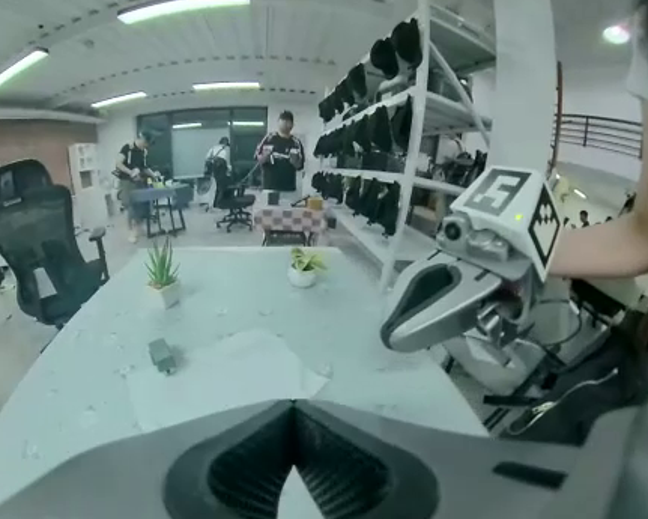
What's the distance from my viewpoint to pixel (212, 124)? Roughly is fine. -> 4.0 m
Q: distance between pixel (355, 354) and pixel (131, 137)? Roughly is fine. -> 5.8 m
the camera and pixel (239, 239) less than 2.3 m apart? -> no
Estimate depth: pixel (143, 232). Roughly is fine. -> 2.8 m
depth from camera for pixel (131, 137)
Roughly is fine. -> 3.5 m
camera to pixel (355, 354) longer than camera to pixel (259, 381)? -> yes
How far off is pixel (354, 336) from whoever took this picture? Roughly is fine. -> 0.4 m
If you stretched a string from pixel (239, 239) straight to pixel (354, 336), how long would it be? Roughly is fine. -> 3.0 m
